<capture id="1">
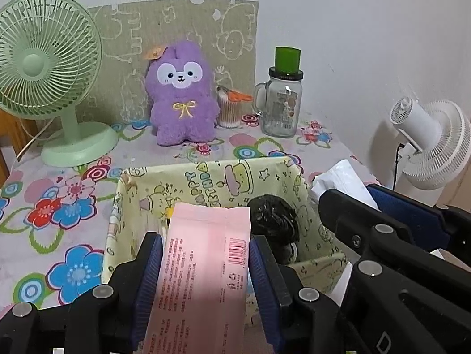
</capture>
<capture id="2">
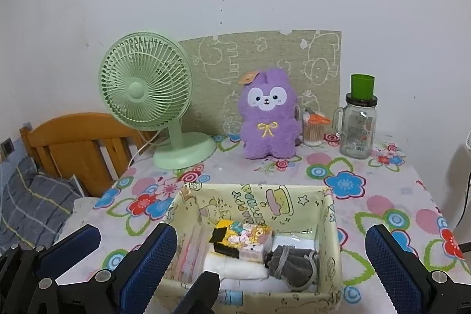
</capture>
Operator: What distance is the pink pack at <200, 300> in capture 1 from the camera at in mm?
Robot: Somewhere near 104 mm.
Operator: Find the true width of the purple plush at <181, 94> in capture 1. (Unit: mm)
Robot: Somewhere near 131 mm.
